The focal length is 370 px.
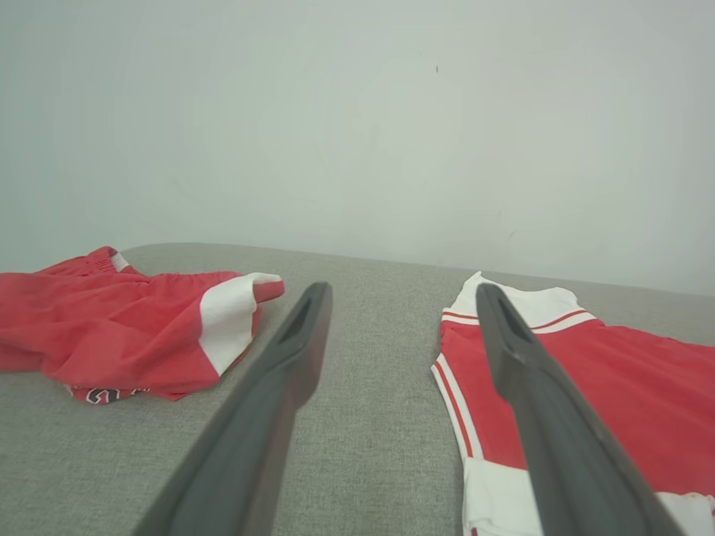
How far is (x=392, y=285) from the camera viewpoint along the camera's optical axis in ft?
1.342

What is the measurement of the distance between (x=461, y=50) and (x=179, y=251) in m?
0.492

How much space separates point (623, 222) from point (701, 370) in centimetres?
40.5

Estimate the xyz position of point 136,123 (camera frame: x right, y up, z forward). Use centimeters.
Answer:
(-35.0, 23.1, 60.7)

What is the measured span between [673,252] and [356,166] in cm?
63.0

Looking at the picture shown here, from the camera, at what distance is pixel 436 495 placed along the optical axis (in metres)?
0.198

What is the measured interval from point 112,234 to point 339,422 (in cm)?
64.2

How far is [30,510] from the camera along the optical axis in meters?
0.188

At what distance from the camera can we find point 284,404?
0.240 ft

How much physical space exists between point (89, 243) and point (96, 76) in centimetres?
28.9

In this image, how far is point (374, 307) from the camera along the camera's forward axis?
359mm

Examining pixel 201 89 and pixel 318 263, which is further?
pixel 201 89

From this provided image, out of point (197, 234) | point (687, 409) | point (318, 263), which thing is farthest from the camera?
point (197, 234)

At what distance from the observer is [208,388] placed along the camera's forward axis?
25.9 cm

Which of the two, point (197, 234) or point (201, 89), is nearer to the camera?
point (201, 89)

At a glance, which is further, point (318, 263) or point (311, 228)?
point (311, 228)

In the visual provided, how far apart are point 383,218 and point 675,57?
1.724ft

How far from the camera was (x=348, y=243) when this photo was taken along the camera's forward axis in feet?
2.187

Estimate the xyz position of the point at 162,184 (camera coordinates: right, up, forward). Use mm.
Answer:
(-328, 141, 644)

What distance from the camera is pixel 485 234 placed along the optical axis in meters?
0.646

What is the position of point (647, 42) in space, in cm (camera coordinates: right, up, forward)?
(44.1, 34.7, 50.5)

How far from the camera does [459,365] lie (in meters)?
0.273

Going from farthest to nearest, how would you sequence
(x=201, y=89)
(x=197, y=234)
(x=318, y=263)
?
(x=197, y=234) → (x=201, y=89) → (x=318, y=263)
